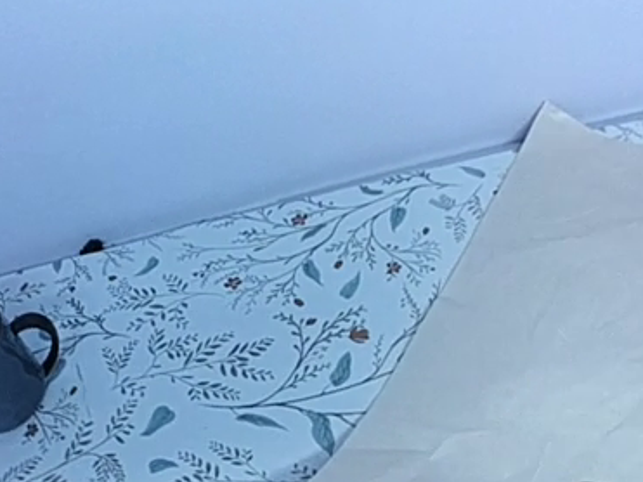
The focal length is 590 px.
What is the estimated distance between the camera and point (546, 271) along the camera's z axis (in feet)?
1.591

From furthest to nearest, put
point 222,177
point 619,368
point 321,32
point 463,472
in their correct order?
point 222,177, point 321,32, point 619,368, point 463,472

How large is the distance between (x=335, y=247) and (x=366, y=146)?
119mm

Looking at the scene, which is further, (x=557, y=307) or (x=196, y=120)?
(x=196, y=120)

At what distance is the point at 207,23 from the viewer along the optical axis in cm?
46.3

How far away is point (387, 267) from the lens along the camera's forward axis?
20.29 inches

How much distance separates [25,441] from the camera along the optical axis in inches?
17.01

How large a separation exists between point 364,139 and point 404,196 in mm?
71

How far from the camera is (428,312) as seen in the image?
47.4 cm

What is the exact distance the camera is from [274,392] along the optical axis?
44.4 cm

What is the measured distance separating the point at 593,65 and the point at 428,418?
424 millimetres

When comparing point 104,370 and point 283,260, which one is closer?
point 104,370

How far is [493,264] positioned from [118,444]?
1.135ft

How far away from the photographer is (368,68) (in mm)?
528

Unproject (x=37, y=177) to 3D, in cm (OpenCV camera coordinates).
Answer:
(-27.4, -6.0, 52.4)

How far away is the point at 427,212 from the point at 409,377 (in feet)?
0.584

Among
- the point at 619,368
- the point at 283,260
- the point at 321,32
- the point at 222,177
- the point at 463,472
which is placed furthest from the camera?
the point at 222,177

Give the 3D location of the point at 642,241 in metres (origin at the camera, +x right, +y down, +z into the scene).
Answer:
(0.295, 0.002, 0.489)

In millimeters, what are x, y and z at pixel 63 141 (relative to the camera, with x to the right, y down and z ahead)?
(-238, -91, 505)

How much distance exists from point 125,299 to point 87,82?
0.200 metres

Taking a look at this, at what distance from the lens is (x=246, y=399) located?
442mm

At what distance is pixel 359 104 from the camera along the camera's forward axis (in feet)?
1.823
